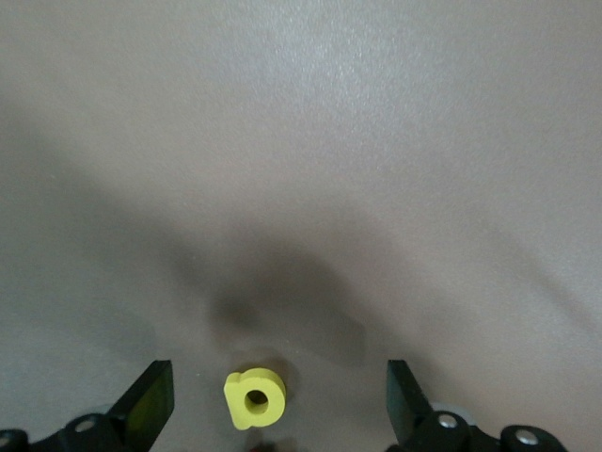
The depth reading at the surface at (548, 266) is fifteen centimetres.
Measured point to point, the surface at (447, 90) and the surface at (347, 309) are ten centimetres apart.
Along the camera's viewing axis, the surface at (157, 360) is sixteen centimetres out.
